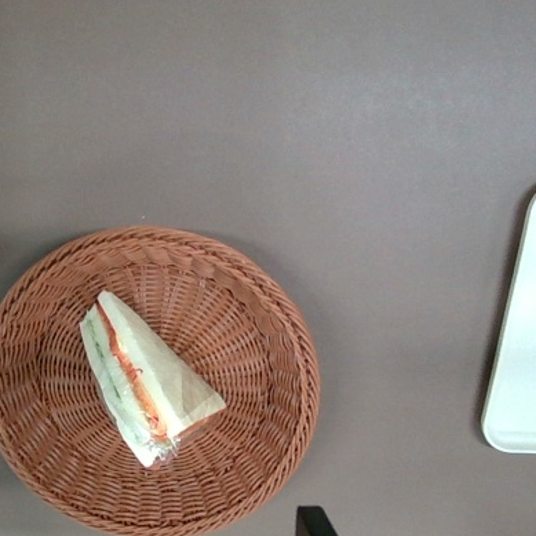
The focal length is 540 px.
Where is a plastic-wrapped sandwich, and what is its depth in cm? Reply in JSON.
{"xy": [155, 393], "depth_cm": 40.4}
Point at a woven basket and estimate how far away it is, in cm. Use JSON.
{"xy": [219, 310], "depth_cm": 47.9}
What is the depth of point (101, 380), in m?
0.437
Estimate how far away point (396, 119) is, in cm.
44.1
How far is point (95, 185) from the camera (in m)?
0.460
